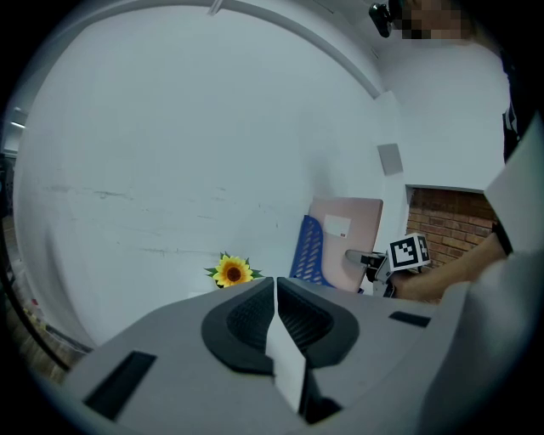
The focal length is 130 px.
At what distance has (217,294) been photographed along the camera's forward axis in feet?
0.24

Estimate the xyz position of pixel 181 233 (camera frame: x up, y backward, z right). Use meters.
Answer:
(-0.050, -0.322, -0.260)

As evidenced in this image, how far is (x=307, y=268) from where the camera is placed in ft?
1.41

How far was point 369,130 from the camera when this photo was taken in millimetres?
617

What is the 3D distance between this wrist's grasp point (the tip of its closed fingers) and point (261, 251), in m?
0.33

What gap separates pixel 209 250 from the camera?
36.1 centimetres

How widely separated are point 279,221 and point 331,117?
0.55 meters

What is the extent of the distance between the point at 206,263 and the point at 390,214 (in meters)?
1.07

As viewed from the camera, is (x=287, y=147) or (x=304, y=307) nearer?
(x=304, y=307)

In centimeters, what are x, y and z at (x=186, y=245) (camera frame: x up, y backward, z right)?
(-8.6, -33.1, -25.1)

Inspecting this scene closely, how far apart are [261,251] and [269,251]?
3.3 centimetres

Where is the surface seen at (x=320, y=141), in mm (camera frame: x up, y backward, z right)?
(313, -476, 201)

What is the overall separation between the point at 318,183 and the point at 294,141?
0.19 meters

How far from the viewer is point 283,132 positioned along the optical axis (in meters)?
0.41

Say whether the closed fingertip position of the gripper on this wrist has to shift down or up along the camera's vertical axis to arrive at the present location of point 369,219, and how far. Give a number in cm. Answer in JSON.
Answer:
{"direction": "up", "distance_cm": 4.3}

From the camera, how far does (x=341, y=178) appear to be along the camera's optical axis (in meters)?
0.55

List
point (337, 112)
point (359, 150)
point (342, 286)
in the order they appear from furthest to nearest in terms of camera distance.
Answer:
point (359, 150), point (337, 112), point (342, 286)

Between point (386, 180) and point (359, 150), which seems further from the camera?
point (386, 180)

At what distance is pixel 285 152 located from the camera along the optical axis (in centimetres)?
42.2

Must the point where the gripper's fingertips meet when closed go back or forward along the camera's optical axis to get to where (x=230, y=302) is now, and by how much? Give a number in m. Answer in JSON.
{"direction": "back", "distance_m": 0.044}

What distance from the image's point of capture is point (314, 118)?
451 mm

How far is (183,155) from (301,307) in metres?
0.41

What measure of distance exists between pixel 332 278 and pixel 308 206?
27.3 centimetres

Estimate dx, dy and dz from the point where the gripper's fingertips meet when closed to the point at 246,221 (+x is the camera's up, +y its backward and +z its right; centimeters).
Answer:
(3.6, -29.0, -8.7)

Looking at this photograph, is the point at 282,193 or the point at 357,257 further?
the point at 282,193

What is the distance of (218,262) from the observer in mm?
373

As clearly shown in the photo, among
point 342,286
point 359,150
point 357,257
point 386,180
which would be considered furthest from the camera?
point 386,180
